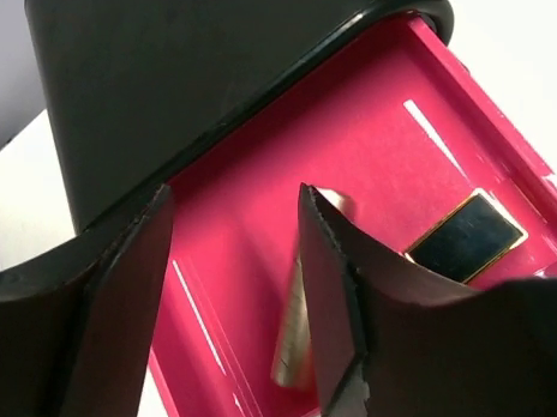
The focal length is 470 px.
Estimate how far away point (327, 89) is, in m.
0.210
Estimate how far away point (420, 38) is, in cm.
17.6
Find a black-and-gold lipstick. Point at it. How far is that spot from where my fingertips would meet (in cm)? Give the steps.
Where the fingertips would meet: pixel (234, 197), depth ~ 14.9 cm
Black-and-gold lipstick: pixel (463, 236), depth ~ 16.3 cm
Forward = object depth - fingertip depth = 16.3 - 14.9 = 1.4 cm
Right of the fingertips ~ 7.9 cm
Down from the fingertips ~ 1.5 cm
Distance = sqrt(forward**2 + right**2 + down**2) = sqrt(1.4**2 + 7.9**2 + 1.5**2) = 8.2 cm
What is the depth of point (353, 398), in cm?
7.3
